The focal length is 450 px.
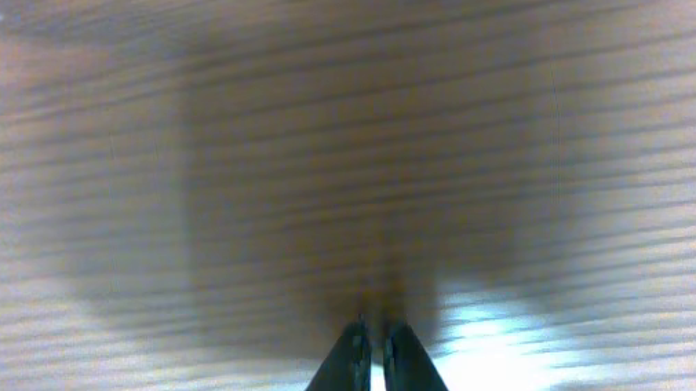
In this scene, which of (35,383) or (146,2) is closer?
(146,2)

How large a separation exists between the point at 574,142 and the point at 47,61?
0.338 feet

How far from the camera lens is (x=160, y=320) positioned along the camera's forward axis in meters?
0.10

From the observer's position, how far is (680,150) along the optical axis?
0.272 feet

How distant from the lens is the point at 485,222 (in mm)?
89

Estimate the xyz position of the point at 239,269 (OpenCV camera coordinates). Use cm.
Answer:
(-2.3, 1.5, 9.5)

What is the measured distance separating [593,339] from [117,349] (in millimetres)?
104

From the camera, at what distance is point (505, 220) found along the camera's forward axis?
0.291 ft

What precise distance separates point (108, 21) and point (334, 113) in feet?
0.15

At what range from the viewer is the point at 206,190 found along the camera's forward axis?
9.2cm

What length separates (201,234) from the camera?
0.309ft

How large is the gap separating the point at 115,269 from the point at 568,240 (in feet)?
0.31

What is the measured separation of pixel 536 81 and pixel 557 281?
0.135 ft

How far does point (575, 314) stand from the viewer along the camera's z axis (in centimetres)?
9.2

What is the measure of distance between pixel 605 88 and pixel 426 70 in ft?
0.11

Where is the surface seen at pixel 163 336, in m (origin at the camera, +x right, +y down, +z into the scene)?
(-0.040, 0.031, 0.100)

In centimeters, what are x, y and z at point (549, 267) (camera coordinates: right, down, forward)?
(4.2, 1.5, 9.0)

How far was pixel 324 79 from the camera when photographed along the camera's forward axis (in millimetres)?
85

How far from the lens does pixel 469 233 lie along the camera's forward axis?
9.0 cm
